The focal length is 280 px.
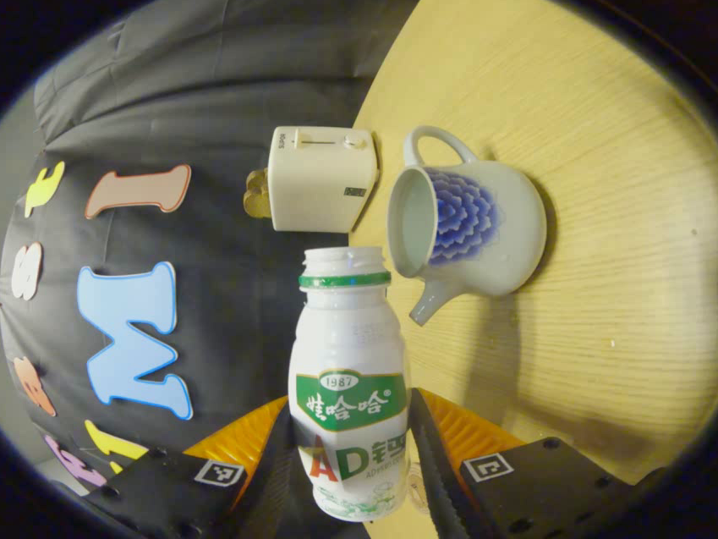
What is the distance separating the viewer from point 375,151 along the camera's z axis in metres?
0.40

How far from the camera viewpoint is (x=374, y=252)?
4.41 inches

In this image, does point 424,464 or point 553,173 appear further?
point 553,173

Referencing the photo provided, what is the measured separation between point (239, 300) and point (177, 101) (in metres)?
0.66

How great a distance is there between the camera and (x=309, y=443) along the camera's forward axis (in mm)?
98

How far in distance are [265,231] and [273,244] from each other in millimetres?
37

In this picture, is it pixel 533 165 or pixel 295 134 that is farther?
pixel 295 134

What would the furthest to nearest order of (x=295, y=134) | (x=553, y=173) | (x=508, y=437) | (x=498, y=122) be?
1. (x=295, y=134)
2. (x=498, y=122)
3. (x=553, y=173)
4. (x=508, y=437)

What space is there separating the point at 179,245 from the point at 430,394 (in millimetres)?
568

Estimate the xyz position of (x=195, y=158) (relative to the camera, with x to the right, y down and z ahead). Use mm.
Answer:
(-393, -314, 521)

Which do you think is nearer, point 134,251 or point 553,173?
point 553,173

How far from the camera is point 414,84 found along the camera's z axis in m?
0.26

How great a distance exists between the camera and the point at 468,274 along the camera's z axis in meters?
0.12

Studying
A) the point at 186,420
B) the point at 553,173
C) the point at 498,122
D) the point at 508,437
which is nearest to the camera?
the point at 508,437

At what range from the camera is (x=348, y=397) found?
93mm

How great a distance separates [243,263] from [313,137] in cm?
31.2

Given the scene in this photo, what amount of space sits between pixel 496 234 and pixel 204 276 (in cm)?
53.3

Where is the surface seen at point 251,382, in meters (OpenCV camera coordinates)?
(-0.215, 0.257, 0.469)

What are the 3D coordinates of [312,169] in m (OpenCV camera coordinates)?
(-0.062, -0.155, 0.341)

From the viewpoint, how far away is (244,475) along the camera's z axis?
5.9 cm

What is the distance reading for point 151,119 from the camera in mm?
498

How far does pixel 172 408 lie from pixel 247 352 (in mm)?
249

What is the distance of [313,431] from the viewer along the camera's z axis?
9.6 centimetres
